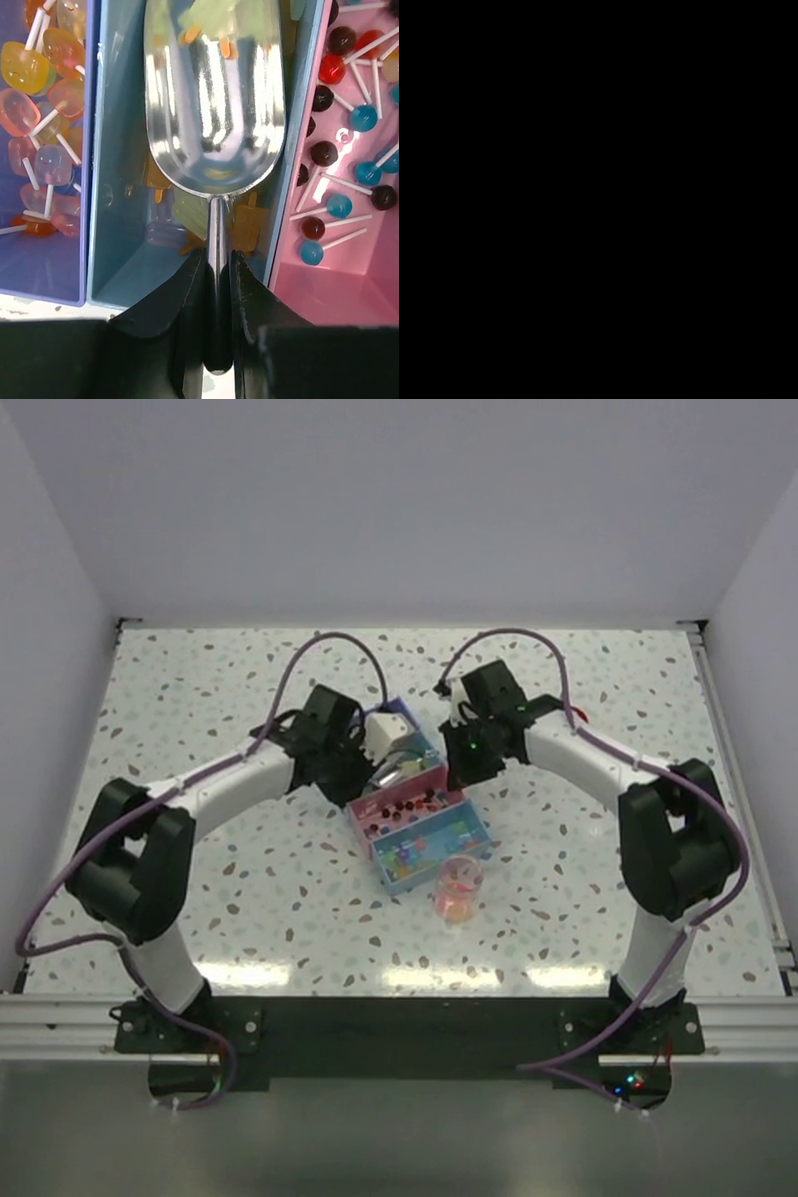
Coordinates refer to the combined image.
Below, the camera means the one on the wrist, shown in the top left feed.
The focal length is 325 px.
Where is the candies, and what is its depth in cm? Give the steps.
Position in the image: (363, 116)
Edge pixels: (350, 122), (376, 115)
Span in pixels = sqrt((376 - 350)^2 + (122 - 115)^2) = 27 px
Real span ≈ 1.4 cm
Depth = focal length * real span / span in pixels = 325 * 1.4 / 27 = 16.9 cm
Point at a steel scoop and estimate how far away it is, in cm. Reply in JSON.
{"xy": [217, 100], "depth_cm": 13.3}
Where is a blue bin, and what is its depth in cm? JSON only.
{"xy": [120, 209], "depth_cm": 14.6}
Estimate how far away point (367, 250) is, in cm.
19.2
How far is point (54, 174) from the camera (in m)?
0.176
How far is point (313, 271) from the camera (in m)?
0.194
